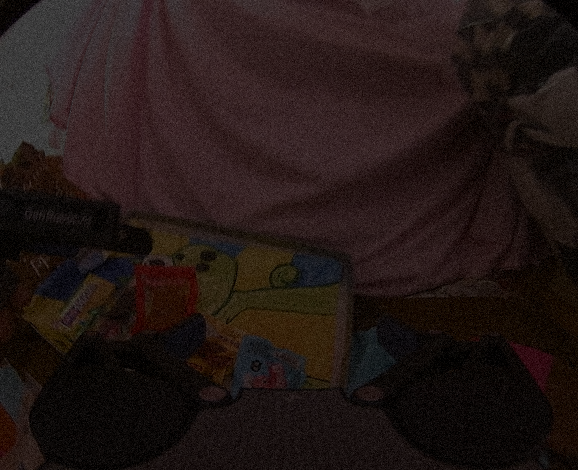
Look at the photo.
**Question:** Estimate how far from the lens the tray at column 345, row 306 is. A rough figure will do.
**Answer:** 29 centimetres

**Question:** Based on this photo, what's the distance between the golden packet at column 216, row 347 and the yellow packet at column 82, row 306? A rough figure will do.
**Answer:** 18 centimetres

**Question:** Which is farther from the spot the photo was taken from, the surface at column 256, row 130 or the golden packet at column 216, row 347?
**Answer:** The surface at column 256, row 130

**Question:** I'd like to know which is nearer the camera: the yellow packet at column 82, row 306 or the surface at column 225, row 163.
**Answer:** The yellow packet at column 82, row 306

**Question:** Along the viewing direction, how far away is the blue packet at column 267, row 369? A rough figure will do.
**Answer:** 20 centimetres

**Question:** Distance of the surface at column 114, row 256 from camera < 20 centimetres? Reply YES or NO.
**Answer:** NO

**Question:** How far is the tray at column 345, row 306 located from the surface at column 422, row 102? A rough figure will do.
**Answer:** 30 centimetres

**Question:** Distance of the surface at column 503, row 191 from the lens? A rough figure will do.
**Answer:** 30 centimetres

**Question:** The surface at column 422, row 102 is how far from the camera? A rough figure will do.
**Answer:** 31 centimetres

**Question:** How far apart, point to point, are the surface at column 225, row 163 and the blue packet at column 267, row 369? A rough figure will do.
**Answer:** 28 centimetres

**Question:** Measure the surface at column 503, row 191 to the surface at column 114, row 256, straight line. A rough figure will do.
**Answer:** 58 centimetres

